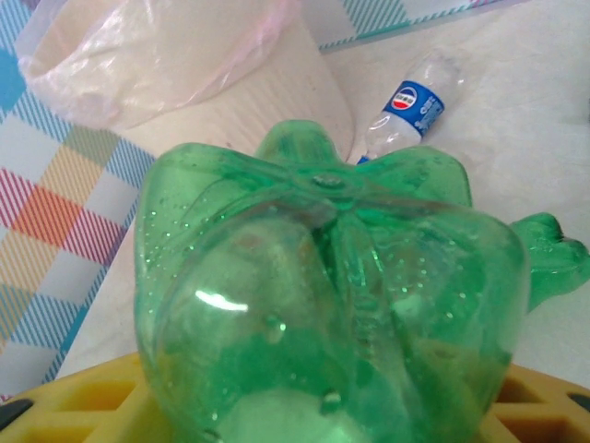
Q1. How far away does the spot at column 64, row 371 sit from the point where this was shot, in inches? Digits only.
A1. 24.5

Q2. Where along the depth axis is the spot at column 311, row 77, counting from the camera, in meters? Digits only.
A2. 0.388

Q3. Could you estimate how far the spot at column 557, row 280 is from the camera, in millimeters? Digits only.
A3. 253

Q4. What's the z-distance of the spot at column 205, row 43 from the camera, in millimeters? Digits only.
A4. 284

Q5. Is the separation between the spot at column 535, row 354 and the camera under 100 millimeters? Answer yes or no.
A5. No

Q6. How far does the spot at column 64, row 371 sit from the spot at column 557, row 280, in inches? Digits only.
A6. 28.4

